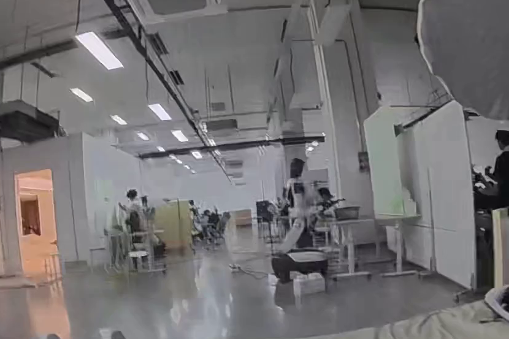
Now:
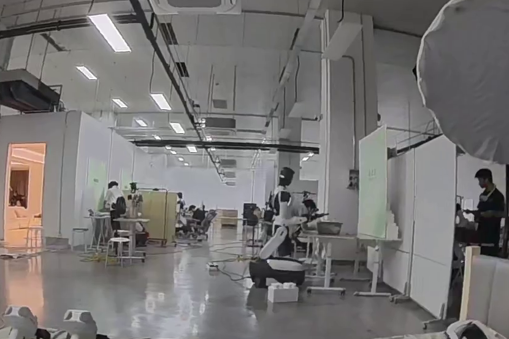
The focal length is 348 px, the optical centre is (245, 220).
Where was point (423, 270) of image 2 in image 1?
[447, 243]
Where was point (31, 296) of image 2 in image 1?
[57, 322]
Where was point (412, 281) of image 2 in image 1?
[437, 255]
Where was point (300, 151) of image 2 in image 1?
[305, 141]
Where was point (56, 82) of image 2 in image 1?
[52, 108]
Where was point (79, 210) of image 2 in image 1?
[93, 231]
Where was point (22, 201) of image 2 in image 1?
[35, 230]
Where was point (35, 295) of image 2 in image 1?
[61, 321]
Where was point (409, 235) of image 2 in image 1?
[427, 210]
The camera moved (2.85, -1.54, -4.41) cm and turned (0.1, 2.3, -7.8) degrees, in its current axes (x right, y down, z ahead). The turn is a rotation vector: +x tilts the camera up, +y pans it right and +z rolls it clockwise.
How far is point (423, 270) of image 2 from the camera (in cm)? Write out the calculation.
Same point in image 1: (447, 243)
Lens distortion: too large to triangulate
Depth ≈ 334.6 cm
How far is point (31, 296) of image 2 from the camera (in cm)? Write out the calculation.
Same point in image 1: (57, 322)
Lens distortion: too large to triangulate
Depth ≈ 335.4 cm
